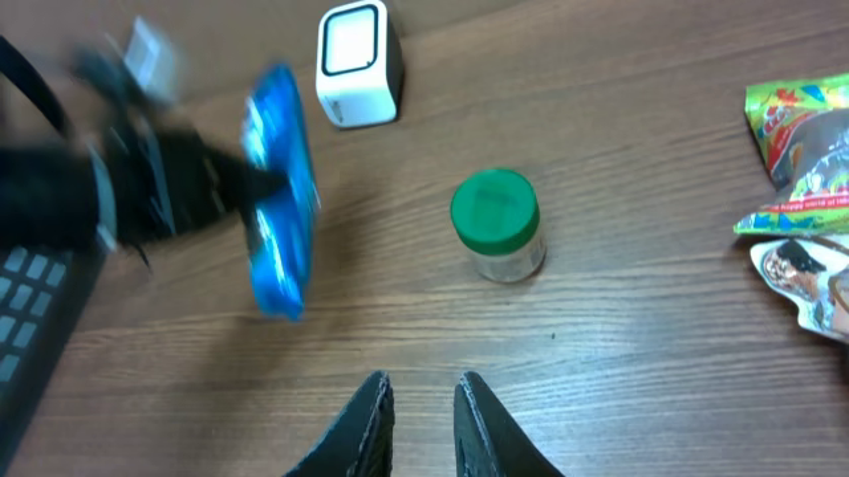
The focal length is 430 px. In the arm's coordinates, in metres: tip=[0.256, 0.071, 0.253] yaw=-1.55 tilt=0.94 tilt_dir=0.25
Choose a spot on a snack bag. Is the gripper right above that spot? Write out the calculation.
Snack bag: at (797, 110)
Where the gripper would land: (529, 440)
Gap right in the picture ~ 0.226 m
Gap up in the picture ~ 0.220 m
Picture right, in the arm's axes = (cos(yaw), sin(yaw)) = (cos(-1.55), sin(-1.55)) = (0.021, -1.000)
Picture up, in the arm's axes = (-sin(yaw), cos(yaw)) = (1.000, 0.021)
Move = gap right * picture right + gap up * picture up = 0.226 * (0.021, -1.000) + 0.220 * (1.000, 0.021) = (0.225, -0.221) m
Goal = tip + move = (0.256, 0.071) + (0.225, -0.221) = (0.481, -0.150) m
Distance to move = sqrt(0.225**2 + (-0.221)**2) = 0.315 m
Lined up (within 0.02 m)? 0.315 >= 0.02, so no
